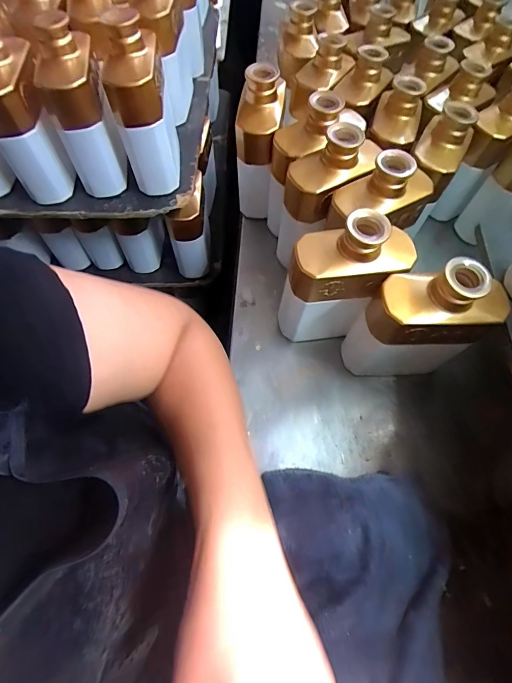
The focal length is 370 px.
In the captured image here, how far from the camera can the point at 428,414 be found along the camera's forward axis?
417mm

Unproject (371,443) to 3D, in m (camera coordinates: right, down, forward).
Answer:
(0.125, 0.110, 0.402)

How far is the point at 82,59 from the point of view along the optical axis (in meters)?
0.35

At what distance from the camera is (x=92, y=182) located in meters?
0.46

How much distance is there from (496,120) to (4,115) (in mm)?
551

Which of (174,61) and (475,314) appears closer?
(475,314)

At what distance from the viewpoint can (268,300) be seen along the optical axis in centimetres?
47.2

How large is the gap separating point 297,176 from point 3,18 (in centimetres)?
39.9

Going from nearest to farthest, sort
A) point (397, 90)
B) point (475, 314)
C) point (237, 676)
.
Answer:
point (237, 676)
point (475, 314)
point (397, 90)

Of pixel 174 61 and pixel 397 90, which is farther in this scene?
pixel 174 61

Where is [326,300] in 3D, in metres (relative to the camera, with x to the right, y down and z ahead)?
(0.070, -0.040, 0.365)

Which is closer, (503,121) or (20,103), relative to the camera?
(20,103)

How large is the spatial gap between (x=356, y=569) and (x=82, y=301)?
0.26 meters

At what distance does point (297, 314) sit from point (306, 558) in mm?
224

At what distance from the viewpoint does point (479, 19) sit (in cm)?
52.4

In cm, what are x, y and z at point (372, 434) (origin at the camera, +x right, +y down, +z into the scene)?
(12.8, 10.2, 40.5)

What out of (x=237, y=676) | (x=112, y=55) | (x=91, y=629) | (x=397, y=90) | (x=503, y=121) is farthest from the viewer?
(x=503, y=121)

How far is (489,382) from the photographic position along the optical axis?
436 millimetres

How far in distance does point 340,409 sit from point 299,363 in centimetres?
7.1

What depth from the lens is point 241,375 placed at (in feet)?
1.41

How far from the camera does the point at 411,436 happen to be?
0.41 m

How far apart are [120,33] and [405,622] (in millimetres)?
519

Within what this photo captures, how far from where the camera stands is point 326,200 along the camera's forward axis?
1.258ft
